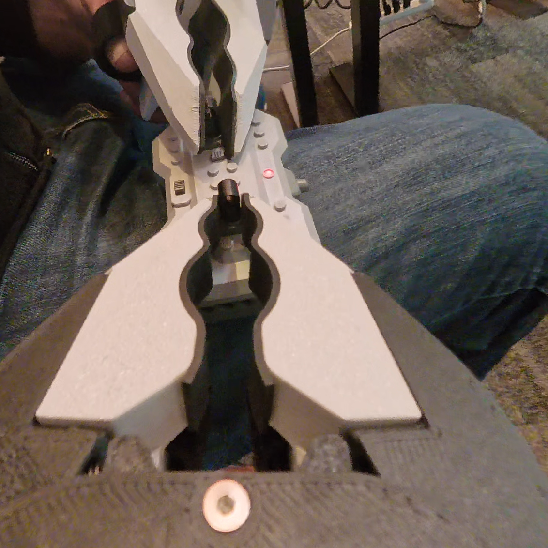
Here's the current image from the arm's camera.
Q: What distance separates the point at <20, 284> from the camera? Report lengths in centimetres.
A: 17.0 cm
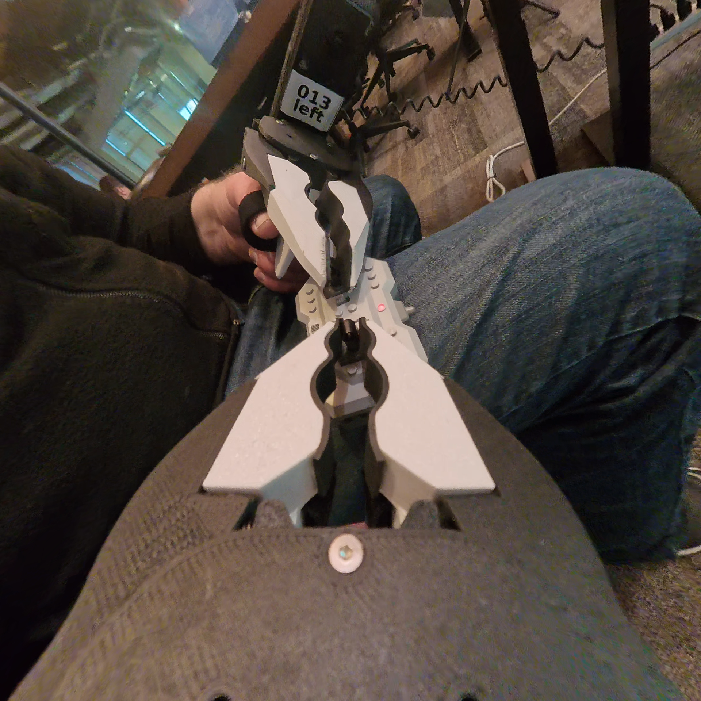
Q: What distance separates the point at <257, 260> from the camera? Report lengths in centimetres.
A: 25.7 cm
